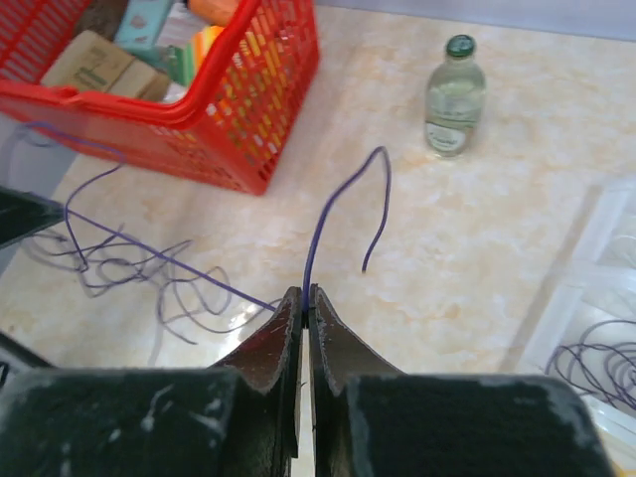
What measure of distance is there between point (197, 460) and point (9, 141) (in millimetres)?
793

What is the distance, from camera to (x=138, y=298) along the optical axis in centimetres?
55.7

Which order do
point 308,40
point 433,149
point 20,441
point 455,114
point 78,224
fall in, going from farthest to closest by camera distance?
point 78,224 > point 308,40 > point 433,149 > point 455,114 > point 20,441

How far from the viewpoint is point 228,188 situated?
22.80 inches

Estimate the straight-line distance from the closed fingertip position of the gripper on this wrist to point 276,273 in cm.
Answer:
37.4

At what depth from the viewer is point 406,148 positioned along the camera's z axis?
53.6 cm

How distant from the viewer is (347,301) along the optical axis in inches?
19.05

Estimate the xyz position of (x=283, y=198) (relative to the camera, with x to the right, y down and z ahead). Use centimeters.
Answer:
(-4.9, -6.2, 55.5)

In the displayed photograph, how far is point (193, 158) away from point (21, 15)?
376mm

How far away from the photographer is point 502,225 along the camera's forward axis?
470mm

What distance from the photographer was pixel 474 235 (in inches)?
18.65

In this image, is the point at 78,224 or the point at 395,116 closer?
the point at 395,116

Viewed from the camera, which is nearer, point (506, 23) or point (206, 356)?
point (206, 356)

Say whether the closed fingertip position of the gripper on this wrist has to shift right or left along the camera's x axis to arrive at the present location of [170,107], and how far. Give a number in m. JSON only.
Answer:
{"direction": "left", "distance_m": 0.122}

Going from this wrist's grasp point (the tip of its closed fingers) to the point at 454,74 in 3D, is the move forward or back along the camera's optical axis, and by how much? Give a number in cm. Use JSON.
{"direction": "forward", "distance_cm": 24.7}

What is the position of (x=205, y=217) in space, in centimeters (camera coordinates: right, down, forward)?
(-16.7, -3.7, 57.7)

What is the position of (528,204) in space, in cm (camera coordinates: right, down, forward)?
(25.6, -4.6, 47.0)

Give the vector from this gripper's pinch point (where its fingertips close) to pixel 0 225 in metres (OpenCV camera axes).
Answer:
(-0.231, -0.032, 0.135)

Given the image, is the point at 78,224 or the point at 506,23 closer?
the point at 506,23

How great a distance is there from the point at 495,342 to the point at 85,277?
57.9cm

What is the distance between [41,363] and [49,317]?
6.7 centimetres

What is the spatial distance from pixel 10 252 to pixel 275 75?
545 mm

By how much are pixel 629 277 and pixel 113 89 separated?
1.993 feet

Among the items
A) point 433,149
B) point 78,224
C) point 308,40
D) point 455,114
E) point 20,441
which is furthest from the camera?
point 78,224

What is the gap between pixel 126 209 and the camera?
619 millimetres

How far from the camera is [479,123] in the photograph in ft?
1.72

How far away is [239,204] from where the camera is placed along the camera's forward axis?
0.57 metres
